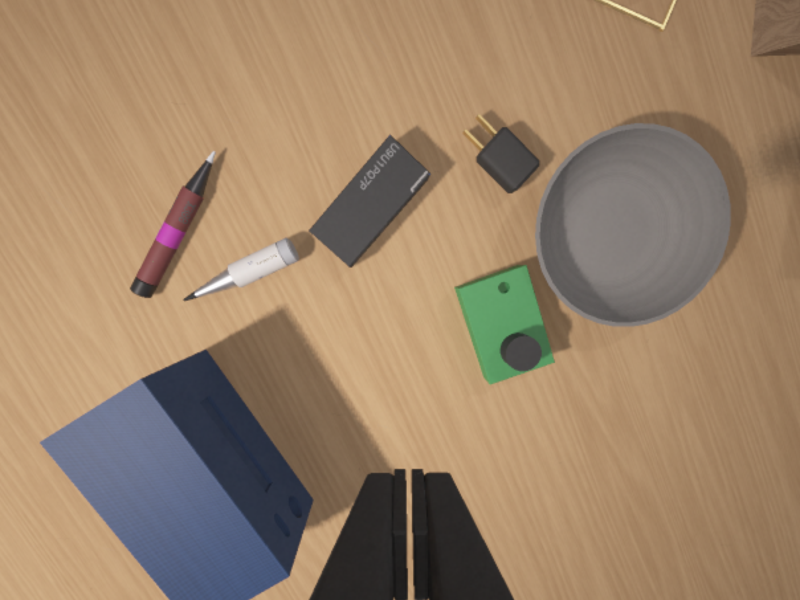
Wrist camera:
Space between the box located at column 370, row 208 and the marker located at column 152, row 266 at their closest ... 0.076 meters
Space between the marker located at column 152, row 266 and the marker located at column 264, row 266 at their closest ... 0.020 meters
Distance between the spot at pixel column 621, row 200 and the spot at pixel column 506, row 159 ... 0.091 meters
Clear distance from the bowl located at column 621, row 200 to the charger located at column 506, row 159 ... 0.013 meters
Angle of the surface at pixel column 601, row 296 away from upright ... 55°
